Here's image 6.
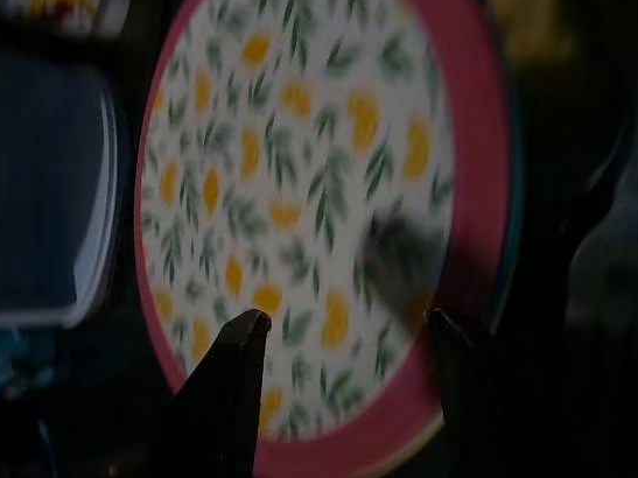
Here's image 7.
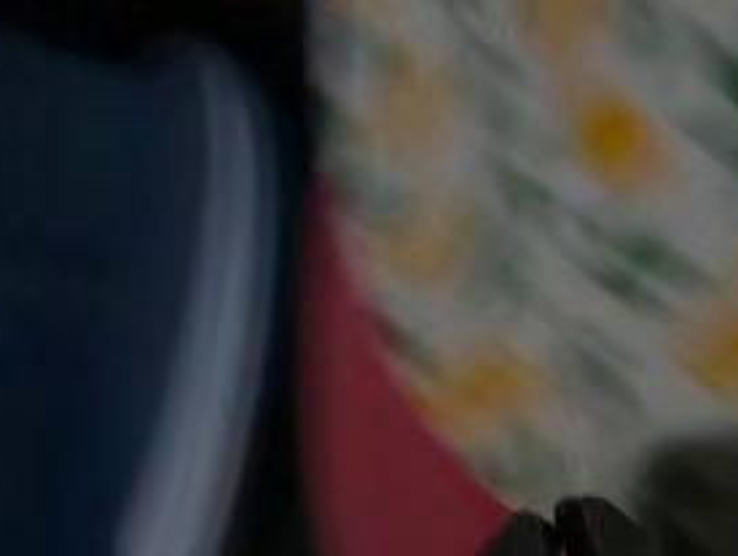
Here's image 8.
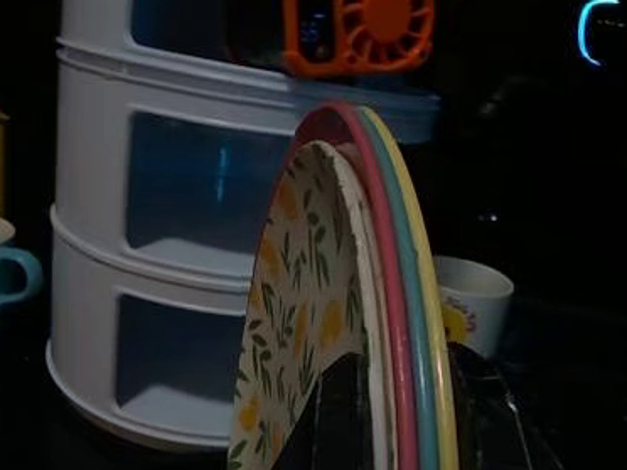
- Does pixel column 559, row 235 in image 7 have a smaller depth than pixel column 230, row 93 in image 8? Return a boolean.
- True
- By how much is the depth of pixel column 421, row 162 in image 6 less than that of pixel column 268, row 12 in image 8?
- 22.2 centimetres
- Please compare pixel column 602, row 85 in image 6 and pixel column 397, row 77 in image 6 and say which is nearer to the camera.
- Pixel column 602, row 85 in image 6
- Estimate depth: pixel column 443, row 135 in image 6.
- About 11.9 centimetres
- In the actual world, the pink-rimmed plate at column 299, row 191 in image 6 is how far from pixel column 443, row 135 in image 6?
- About 6.3 centimetres
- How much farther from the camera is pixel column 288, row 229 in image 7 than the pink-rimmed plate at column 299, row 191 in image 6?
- 17.4 centimetres
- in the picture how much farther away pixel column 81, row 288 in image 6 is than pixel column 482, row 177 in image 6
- About 27.6 centimetres
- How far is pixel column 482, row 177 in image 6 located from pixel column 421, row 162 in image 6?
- About 1.9 centimetres
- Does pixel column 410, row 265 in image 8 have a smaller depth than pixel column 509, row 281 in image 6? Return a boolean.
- True
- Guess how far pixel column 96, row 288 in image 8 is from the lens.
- About 40.5 centimetres
